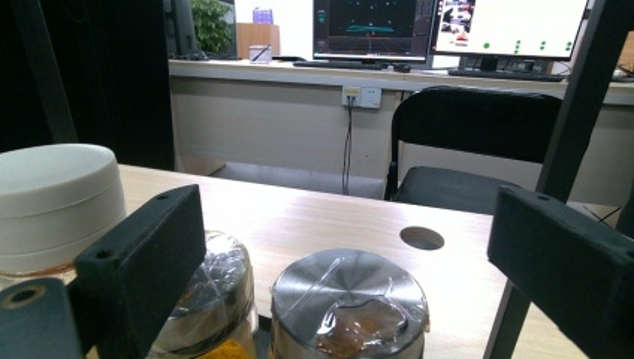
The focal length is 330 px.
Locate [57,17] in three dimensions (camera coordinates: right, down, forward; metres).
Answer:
(-0.972, -0.612, 1.220)

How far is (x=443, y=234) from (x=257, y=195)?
0.28 metres

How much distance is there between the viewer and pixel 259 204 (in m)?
0.49

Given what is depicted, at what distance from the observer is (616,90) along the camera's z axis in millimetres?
1250

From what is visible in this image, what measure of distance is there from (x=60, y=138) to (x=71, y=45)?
1.37 meters

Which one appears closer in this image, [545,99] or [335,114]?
[545,99]

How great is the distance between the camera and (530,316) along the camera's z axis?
291mm

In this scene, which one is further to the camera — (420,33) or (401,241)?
(420,33)

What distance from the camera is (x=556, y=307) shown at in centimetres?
7.6

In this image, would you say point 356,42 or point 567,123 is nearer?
point 567,123

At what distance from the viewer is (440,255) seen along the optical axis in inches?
14.89

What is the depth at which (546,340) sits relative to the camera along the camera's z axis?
10.57 inches

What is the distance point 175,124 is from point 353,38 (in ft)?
3.53

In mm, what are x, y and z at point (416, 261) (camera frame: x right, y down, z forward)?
(113, 92, 368)

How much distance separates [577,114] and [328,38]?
181.7 cm

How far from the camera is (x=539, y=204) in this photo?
0.269 ft

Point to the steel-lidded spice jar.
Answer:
[347, 304]

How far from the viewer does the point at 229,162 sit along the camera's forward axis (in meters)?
1.79
